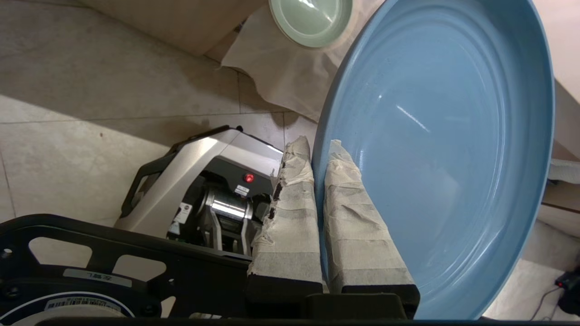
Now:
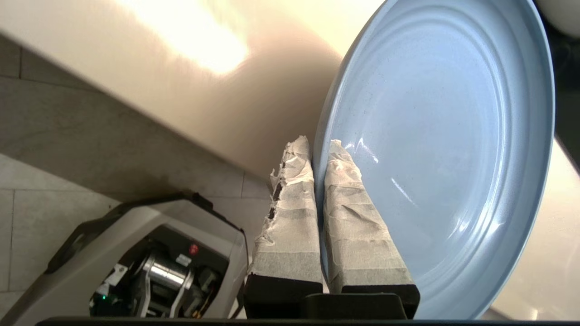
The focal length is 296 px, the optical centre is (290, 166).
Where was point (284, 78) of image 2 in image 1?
out of view
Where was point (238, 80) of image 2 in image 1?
out of view
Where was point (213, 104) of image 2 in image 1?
out of view
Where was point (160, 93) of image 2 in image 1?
out of view
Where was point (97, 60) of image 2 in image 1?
out of view
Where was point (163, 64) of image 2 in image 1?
out of view
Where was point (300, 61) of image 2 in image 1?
out of view
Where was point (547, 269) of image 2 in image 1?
out of view
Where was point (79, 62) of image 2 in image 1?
out of view
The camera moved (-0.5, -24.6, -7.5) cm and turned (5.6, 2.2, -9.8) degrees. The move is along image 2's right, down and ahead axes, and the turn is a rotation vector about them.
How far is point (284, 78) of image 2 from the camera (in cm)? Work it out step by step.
Match in image 1: out of view, so can't triangulate
Depth by eye ≈ 23.4 cm
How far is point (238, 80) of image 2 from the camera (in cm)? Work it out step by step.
Match in image 1: out of view, so can't triangulate
Depth by eye ≈ 21.8 cm
